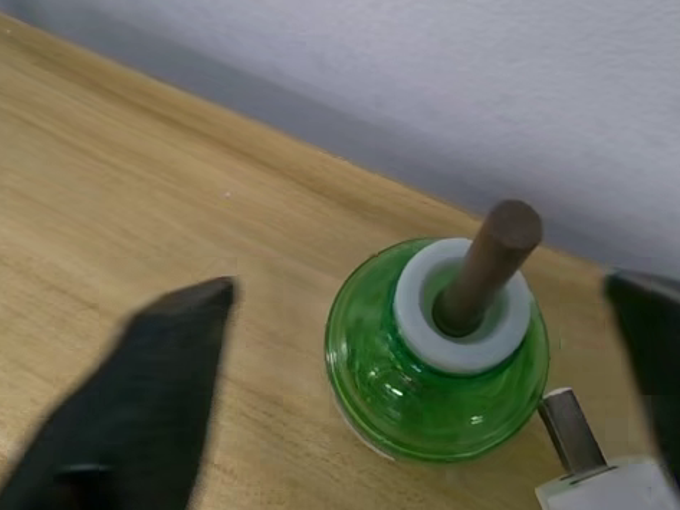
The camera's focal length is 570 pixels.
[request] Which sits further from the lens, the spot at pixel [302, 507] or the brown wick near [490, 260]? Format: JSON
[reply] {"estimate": "spot at pixel [302, 507]"}
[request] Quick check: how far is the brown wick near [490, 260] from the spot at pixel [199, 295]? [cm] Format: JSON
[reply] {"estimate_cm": 4.5}
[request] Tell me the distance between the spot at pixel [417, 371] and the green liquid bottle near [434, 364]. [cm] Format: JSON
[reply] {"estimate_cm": 0.7}
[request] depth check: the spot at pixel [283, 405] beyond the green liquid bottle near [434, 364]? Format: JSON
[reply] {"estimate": true}
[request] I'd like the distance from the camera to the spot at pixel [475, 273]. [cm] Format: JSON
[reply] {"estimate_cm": 7.8}
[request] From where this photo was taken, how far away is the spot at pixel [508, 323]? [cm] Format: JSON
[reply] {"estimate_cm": 9.1}
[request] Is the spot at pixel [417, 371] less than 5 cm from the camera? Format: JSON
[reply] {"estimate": false}
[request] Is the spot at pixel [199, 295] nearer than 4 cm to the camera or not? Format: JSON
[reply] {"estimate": false}
